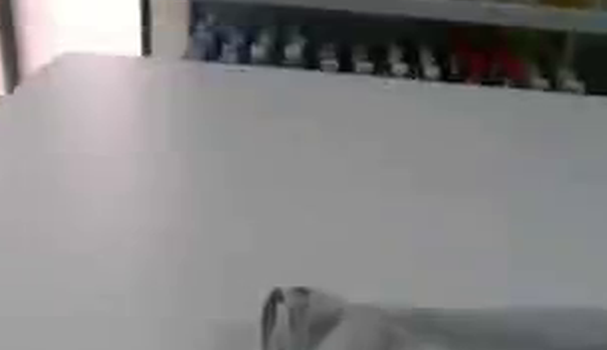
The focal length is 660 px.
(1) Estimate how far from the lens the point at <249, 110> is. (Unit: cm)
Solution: 52.9 centimeters
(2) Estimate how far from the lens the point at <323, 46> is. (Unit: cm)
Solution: 150.9 centimeters
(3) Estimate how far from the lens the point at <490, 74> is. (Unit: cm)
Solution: 140.3 centimeters
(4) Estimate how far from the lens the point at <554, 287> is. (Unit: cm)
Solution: 33.9 centimeters
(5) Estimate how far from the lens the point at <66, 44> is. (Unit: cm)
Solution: 204.9 centimeters
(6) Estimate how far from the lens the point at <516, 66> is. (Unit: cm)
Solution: 139.8 centimeters
